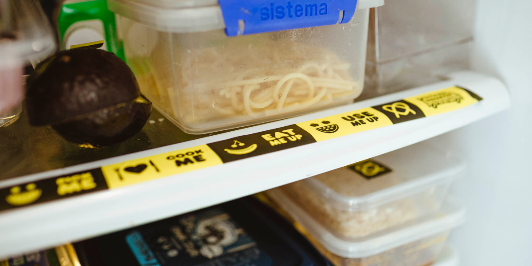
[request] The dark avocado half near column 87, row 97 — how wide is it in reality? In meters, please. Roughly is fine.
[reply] 0.08 m
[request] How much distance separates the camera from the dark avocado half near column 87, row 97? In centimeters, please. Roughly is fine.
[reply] 32 cm
